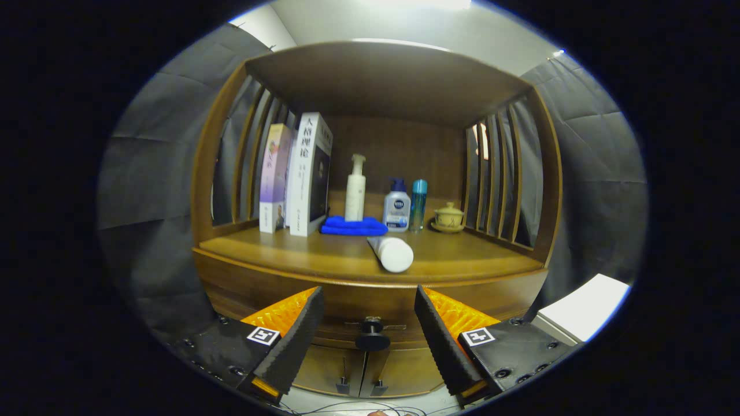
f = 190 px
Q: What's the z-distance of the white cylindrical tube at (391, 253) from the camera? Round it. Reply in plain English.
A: Somewhere near 8 inches.
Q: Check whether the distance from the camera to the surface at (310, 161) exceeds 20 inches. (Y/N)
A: N.
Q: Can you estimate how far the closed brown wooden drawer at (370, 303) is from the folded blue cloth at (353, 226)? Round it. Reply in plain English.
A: About 8 inches, straight-line.
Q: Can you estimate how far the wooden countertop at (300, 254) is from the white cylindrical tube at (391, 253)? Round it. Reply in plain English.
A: I'd say 5 inches.
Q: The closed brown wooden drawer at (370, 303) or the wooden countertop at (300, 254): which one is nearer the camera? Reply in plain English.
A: Pretty sure it's the closed brown wooden drawer.
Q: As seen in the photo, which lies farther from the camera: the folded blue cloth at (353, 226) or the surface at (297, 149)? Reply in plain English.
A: The folded blue cloth at (353, 226), I'd say.
